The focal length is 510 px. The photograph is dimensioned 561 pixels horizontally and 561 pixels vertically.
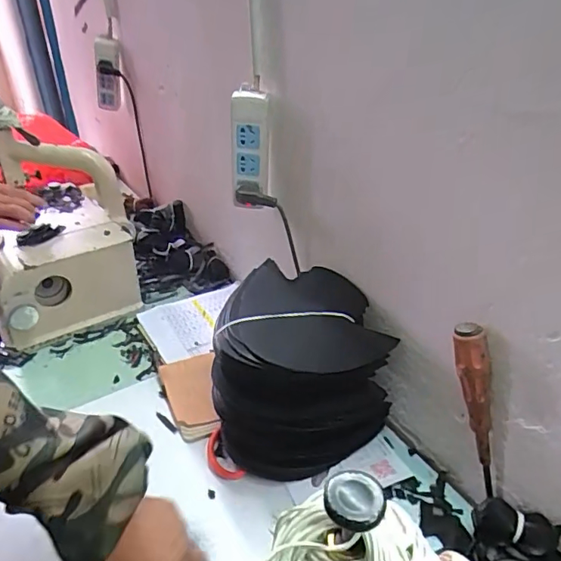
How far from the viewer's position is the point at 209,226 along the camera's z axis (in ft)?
4.287

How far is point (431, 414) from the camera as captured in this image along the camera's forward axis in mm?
630

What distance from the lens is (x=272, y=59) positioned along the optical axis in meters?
0.611

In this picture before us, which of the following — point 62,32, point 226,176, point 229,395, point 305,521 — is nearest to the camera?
point 305,521

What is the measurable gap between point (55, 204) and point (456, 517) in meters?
0.836

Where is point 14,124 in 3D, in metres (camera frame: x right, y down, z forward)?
(-0.457, -0.268, 0.856)

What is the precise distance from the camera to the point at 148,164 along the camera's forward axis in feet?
4.017

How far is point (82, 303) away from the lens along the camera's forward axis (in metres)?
0.877

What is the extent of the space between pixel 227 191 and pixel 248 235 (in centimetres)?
16.0

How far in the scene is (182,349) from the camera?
81.8 centimetres

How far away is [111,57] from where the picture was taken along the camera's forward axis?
41.41 inches

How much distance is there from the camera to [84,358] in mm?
799

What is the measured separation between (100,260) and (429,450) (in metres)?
0.571

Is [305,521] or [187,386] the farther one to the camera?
[187,386]

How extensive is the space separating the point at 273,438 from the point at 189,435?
0.131m

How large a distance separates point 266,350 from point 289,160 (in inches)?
12.12

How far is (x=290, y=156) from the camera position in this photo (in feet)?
2.324

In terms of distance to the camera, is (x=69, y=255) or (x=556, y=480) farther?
(x=69, y=255)

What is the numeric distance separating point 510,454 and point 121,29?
95.4 centimetres

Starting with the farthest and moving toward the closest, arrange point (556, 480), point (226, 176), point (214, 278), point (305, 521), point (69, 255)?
point (226, 176) > point (214, 278) > point (69, 255) > point (556, 480) > point (305, 521)

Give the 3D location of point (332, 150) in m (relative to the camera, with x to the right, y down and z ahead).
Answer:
(0.069, -0.172, 0.671)

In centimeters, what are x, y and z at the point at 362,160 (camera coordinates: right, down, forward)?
(11.0, -16.1, 67.9)

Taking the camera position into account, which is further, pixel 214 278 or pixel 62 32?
pixel 62 32
